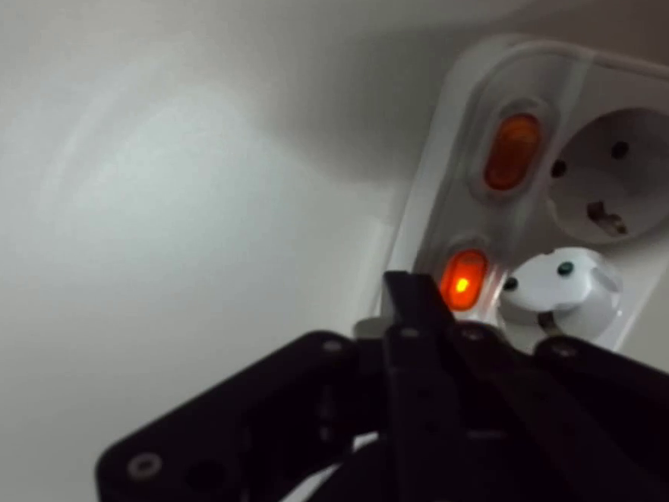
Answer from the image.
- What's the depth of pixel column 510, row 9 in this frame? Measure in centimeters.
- 17.8 cm
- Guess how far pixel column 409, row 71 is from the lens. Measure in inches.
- 7.3 in
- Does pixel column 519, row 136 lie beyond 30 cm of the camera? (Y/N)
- N
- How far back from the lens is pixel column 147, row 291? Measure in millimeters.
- 221 mm
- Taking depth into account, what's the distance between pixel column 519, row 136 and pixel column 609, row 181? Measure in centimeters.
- 4.3 cm
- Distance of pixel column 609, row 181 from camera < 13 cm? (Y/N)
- N
